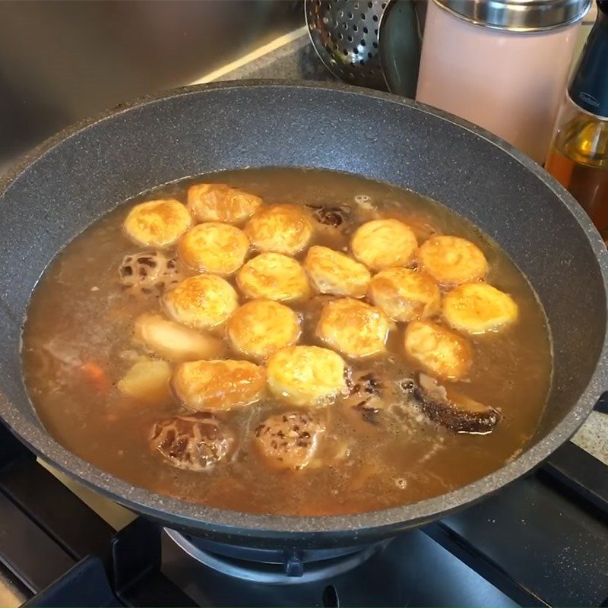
[request] Seen from the camera, which is farther off, the golden fried fish cake at pixel 218,384 or the browned fried tofu ball at pixel 157,223?
[reply] The browned fried tofu ball
[request] Let me check the distance from the dark mushroom at pixel 453,408 to the potato chunk at pixel 175,340.
[reply] Approximately 14.6 cm
[request] In this picture, how far from the camera is the potato chunk at pixel 175,340?
[reply] Approximately 56.9 cm
[request] how long the potato chunk at pixel 175,340 in real life
[reply] Approximately 4.7 cm
[request] How big is the browned fried tofu ball at pixel 157,223 along its longest side?
[reply] Approximately 3.8 cm
[request] Along its longest axis, how long is the golden fried fish cake at pixel 218,384?
[reply] Approximately 4.6 cm
